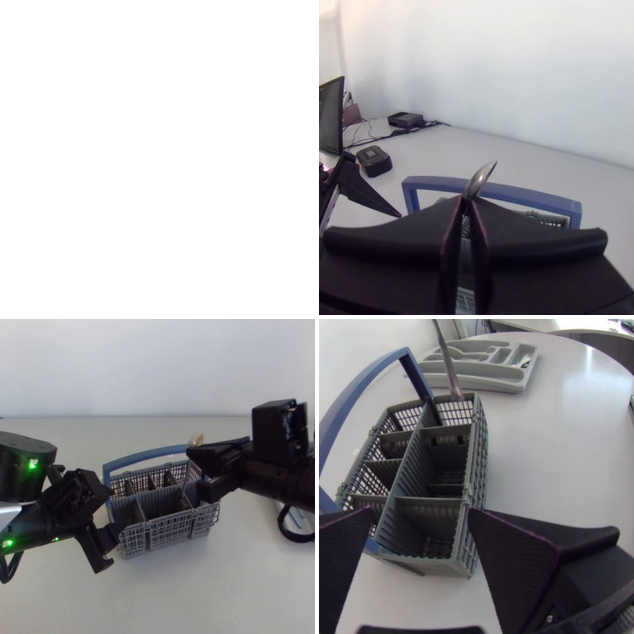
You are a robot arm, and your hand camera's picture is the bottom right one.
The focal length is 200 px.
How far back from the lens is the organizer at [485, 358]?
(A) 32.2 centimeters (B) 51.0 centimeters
(B)
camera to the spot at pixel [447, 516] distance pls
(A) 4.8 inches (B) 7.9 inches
(B)
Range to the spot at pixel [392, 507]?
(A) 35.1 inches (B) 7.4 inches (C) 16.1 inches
(B)
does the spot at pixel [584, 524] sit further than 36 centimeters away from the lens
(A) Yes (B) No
(B)
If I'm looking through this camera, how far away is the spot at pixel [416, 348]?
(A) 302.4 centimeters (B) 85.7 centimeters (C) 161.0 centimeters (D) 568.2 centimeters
(B)
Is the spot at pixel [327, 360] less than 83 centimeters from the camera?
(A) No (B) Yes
(B)
